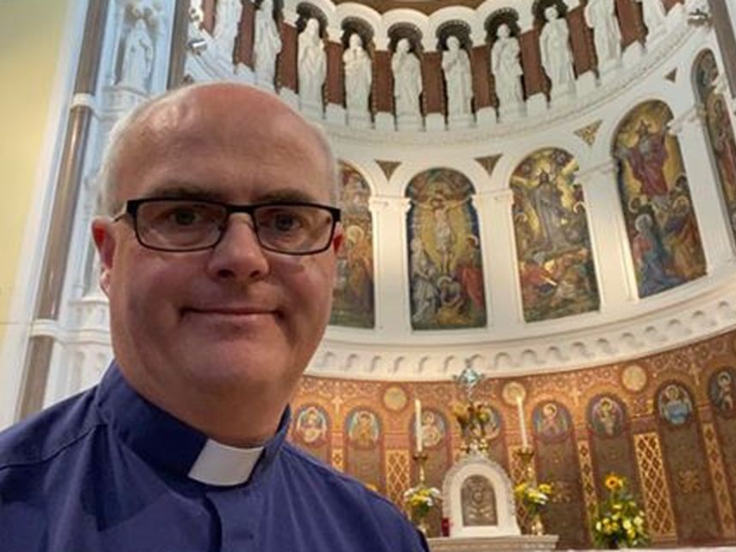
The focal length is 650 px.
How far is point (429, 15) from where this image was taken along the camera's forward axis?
14.0m

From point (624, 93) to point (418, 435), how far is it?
6851 mm

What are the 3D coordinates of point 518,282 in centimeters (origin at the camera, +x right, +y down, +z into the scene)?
(272, 12, 1166)

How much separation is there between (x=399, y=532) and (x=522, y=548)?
659cm

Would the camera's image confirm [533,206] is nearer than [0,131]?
No

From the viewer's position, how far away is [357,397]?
10.8 m

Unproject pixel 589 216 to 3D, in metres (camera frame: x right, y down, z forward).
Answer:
(3.89, -1.04, 11.26)

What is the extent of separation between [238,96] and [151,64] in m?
5.98

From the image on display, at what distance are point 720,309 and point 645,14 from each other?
217 inches

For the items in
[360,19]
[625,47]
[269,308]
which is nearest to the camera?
[269,308]

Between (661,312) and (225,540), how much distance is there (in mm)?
9827

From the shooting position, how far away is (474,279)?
39.3ft

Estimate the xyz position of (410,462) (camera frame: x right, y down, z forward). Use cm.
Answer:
(68, 299, 1037)

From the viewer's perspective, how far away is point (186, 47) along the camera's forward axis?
709cm

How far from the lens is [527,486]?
27.2ft

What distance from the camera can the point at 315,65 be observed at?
13.0 metres

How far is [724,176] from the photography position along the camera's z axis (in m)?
9.10

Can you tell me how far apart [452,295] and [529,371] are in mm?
2031

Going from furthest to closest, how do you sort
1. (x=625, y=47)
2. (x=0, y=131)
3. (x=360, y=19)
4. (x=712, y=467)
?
1. (x=360, y=19)
2. (x=625, y=47)
3. (x=712, y=467)
4. (x=0, y=131)

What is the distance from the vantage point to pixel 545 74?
41.9 ft

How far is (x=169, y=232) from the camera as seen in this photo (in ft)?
3.01

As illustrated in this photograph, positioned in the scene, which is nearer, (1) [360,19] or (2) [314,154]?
(2) [314,154]

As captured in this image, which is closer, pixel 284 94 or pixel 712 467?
pixel 712 467
